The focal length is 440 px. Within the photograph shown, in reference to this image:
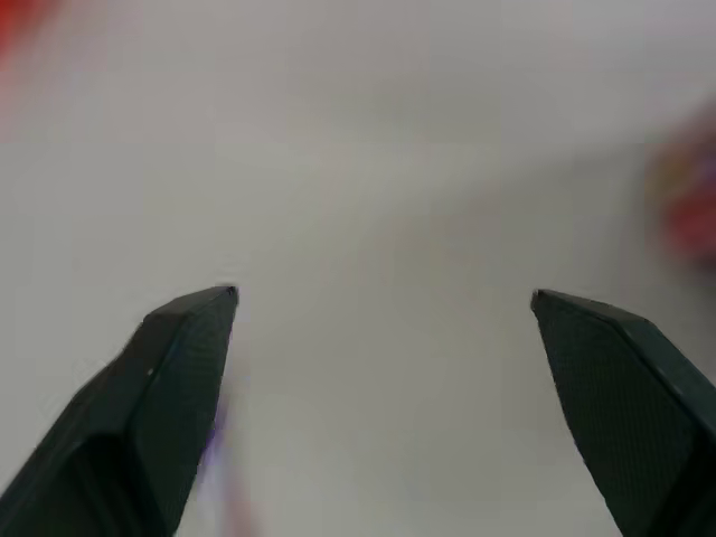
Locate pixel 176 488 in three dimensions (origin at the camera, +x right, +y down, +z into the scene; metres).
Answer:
(-0.028, 0.034, 0.067)

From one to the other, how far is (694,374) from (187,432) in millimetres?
77

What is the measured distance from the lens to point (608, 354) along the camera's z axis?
0.073 metres

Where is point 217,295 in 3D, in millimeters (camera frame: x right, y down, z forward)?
(-28, 5, 88)

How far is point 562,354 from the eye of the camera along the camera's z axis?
88 millimetres

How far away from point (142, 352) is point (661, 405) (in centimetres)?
7.5

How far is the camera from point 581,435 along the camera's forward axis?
0.079m

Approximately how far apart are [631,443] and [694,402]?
0.012 m

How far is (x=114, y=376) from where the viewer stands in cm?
6.2

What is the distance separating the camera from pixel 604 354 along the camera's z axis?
0.073 meters

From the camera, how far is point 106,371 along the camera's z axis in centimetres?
6.3

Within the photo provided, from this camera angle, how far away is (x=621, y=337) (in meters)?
0.069

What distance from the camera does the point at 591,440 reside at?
7.6 centimetres

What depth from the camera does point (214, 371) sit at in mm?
83

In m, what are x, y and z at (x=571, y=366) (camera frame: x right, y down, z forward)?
(0.041, 0.019, 0.084)

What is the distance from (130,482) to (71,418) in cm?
1.2
